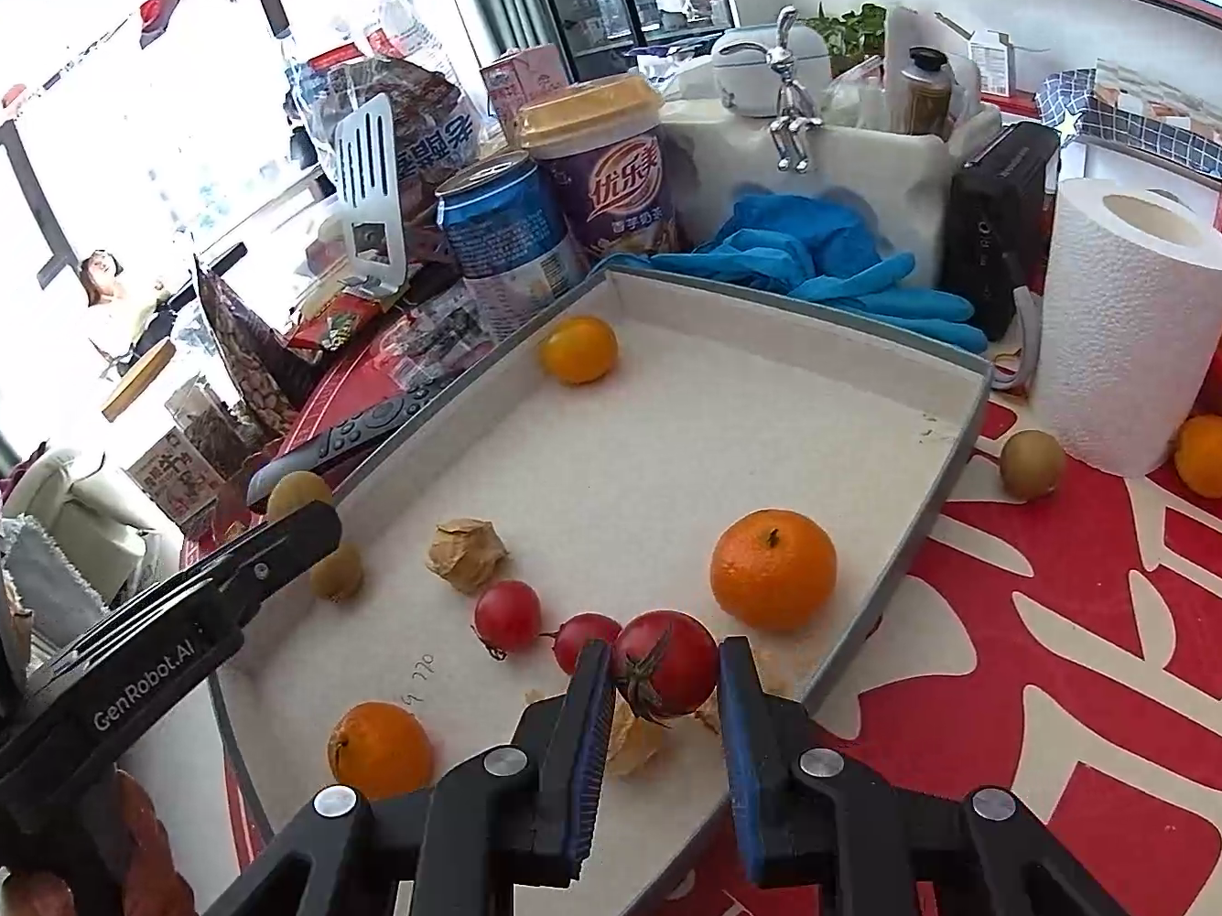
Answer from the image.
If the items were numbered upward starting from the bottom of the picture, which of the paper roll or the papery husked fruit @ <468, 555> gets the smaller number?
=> the papery husked fruit
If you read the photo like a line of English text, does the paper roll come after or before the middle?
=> after
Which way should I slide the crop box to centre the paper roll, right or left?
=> right
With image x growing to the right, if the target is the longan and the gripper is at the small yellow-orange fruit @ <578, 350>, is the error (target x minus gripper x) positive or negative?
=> negative
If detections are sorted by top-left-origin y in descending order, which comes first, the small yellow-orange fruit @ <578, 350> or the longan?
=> the longan
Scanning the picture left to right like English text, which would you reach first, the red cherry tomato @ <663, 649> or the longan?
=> the longan
